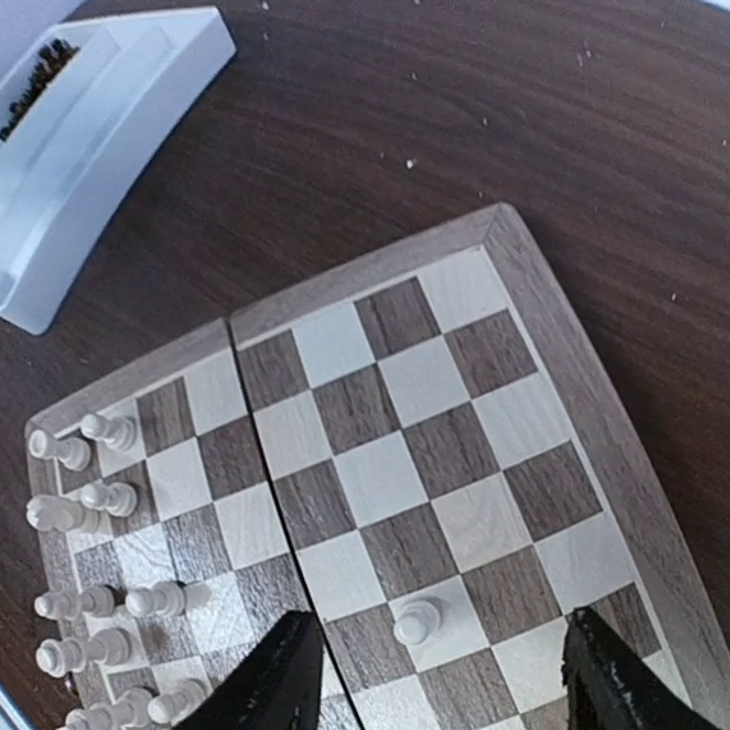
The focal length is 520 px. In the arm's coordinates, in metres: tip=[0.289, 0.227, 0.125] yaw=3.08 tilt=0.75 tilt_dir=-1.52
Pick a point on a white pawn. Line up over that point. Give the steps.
White pawn: pixel (73, 452)
Spot straight below the gripper: (466, 588)
Error right in the image ≈ -0.184 m
Error up in the image ≈ 0.050 m
Image right, in the arm's axes = (cos(yaw), sin(yaw)) = (cos(3.08), sin(3.08)) = (-0.998, 0.062)
Image up, in the arm's axes = (-sin(yaw), cos(yaw)) = (-0.062, -0.998)
Move = error right × image right + error up × image up = -0.184 × (-0.998, 0.062) + 0.050 × (-0.062, -0.998) = (0.181, -0.061) m
Goal = tip + move = (0.289, 0.227) + (0.181, -0.061) = (0.470, 0.166) m
Length of the move = √(0.181² + (-0.061)²) = 0.191 m
Lined up to begin with (within 0.02 m)? 0.191 ≥ 0.02, so no
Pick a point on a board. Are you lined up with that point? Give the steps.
Board: pixel (408, 432)
Spot straight below the gripper: (466, 588)
Error right in the image ≈ -0.021 m
Error up in the image ≈ 0.061 m
Image right, in the arm's axes = (cos(yaw), sin(yaw)) = (cos(3.08), sin(3.08)) = (-0.998, 0.062)
Image up, in the arm's axes = (-sin(yaw), cos(yaw)) = (-0.062, -0.998)
Move = error right × image right + error up × image up = -0.021 × (-0.998, 0.062) + 0.061 × (-0.062, -0.998) = (0.017, -0.062) m
Goal = tip + move = (0.289, 0.227) + (0.017, -0.062) = (0.306, 0.165) m
Length of the move = √(0.017² + (-0.062)²) = 0.064 m
Lined up (within 0.02 m)? 0.064 ≥ 0.02, so no
